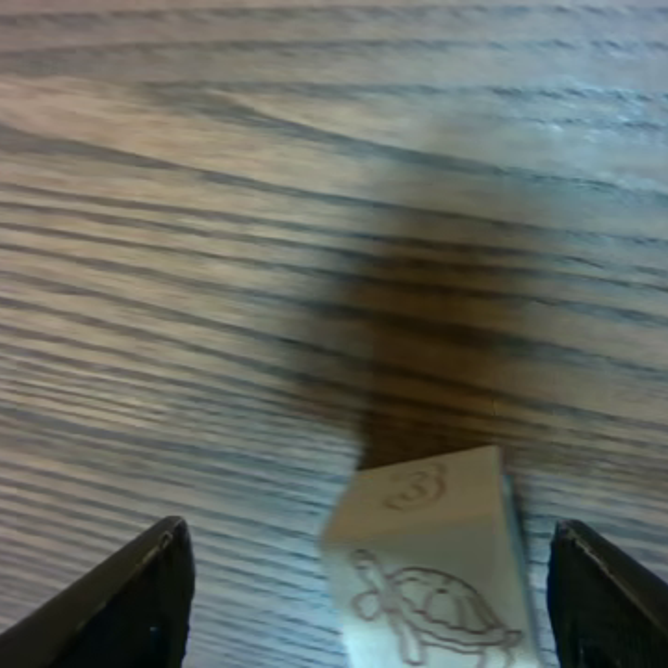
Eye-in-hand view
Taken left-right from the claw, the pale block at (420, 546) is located 0.8 cm right.
